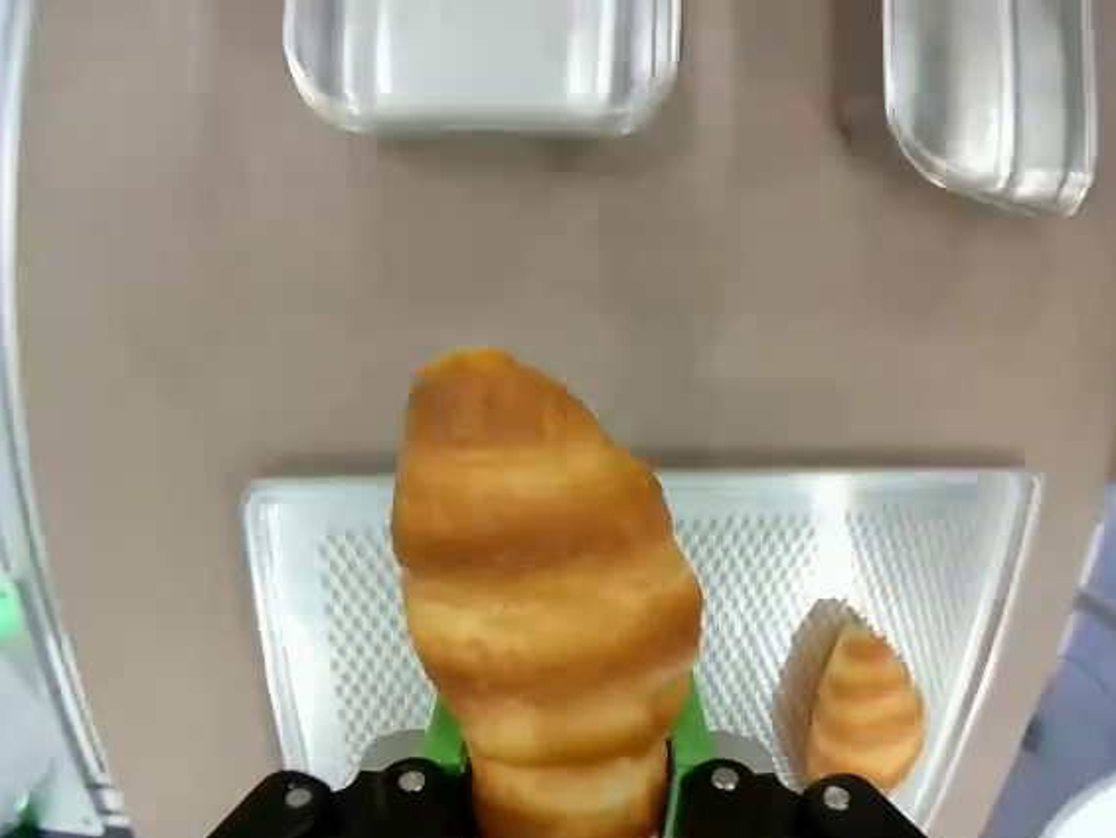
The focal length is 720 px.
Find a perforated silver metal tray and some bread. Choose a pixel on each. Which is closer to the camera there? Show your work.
Perforated silver metal tray: at (911, 550), depth: about 35.1 cm
Bread: at (552, 589), depth: about 9.9 cm
Compare the depths: 9.9 < 35.1
Closer: bread
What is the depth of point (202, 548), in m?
0.284
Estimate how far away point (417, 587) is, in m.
0.104
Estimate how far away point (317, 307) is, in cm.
26.3
